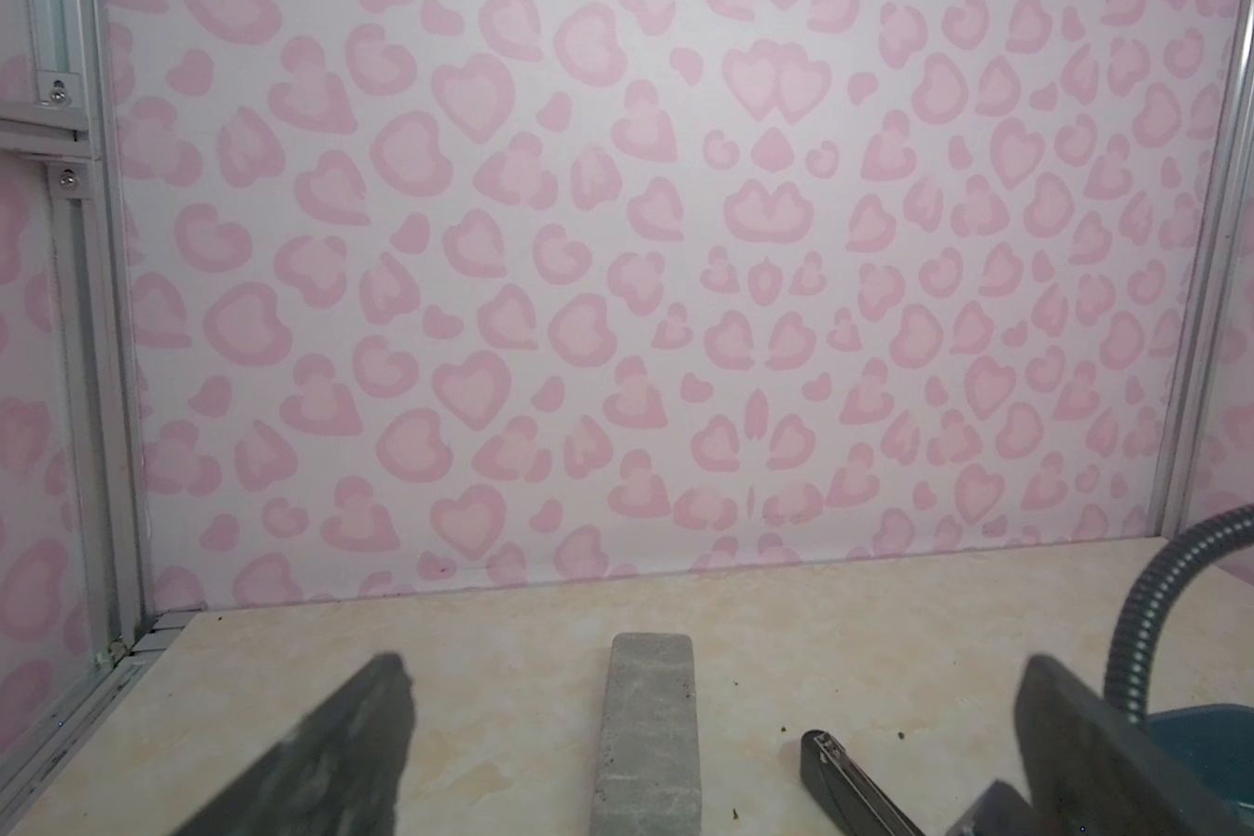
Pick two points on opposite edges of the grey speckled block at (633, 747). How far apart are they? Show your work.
True size ≈ 6.5 cm
Edges: (598, 747), (698, 747)
Size in the image = 698 - 598 = 100 px
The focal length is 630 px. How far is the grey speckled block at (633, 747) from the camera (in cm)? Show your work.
Distance from the camera = focal length · true size / size in the image = 630 · 6.5 / 100 = 41.0 cm
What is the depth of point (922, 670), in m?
0.555
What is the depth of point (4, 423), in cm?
46.3
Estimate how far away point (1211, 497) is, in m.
0.826
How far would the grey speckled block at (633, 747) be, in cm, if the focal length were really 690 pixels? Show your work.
Distance from the camera = focal length · true size / size in the image = 690 · 6.5 / 100 = 44.9 cm
